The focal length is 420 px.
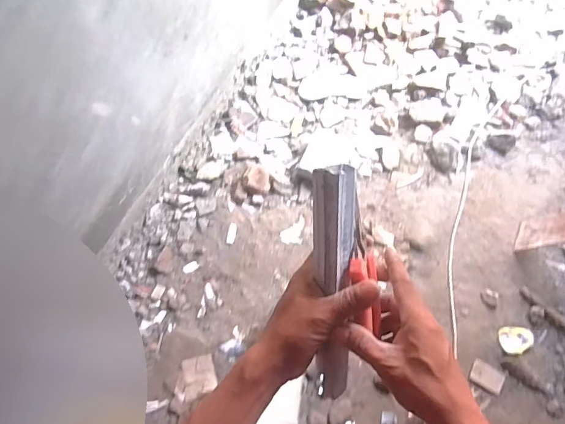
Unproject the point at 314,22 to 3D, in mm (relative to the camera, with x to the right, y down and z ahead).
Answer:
(152, -903, 1987)

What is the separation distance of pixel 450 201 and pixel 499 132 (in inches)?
16.45

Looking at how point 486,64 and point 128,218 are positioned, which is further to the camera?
point 486,64

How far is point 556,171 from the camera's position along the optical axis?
1.633 metres

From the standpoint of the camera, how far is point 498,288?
142.0 cm

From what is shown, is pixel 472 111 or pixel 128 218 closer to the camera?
pixel 128 218

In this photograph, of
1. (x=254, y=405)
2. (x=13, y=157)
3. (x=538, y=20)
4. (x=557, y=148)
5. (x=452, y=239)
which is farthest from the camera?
(x=538, y=20)

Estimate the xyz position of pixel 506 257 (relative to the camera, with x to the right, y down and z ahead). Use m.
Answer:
(0.782, 0.159, 1.454)

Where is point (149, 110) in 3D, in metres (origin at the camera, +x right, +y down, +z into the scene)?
(-0.394, -0.299, 1.231)

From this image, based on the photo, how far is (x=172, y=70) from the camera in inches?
49.65

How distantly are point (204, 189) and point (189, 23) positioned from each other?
58.4 cm

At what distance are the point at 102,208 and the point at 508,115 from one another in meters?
1.614

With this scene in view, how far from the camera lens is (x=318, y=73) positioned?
1.848 metres

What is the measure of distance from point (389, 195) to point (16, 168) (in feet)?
3.947

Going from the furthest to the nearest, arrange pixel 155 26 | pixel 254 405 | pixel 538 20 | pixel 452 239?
pixel 538 20
pixel 452 239
pixel 155 26
pixel 254 405

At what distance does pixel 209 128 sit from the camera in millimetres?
1684

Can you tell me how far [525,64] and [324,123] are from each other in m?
0.937

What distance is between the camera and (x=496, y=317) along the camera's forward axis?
1384 millimetres

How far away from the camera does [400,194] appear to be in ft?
5.219

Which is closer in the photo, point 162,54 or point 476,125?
point 162,54

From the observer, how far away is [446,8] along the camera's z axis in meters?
1.926

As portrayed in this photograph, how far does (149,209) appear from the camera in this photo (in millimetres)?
1502

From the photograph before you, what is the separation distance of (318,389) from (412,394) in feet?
3.510
